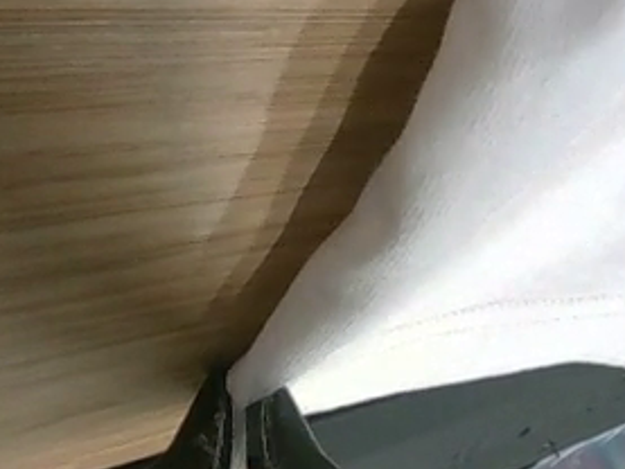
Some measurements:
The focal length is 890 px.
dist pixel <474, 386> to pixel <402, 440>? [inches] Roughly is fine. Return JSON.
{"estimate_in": 1}
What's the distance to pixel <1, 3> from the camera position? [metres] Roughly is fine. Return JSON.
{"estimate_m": 0.07}
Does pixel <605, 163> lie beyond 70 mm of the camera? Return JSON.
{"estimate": true}
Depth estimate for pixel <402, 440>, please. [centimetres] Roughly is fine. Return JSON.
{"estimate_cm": 23}
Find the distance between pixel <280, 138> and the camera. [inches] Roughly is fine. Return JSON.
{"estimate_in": 4}
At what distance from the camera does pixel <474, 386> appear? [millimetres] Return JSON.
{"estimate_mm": 223}
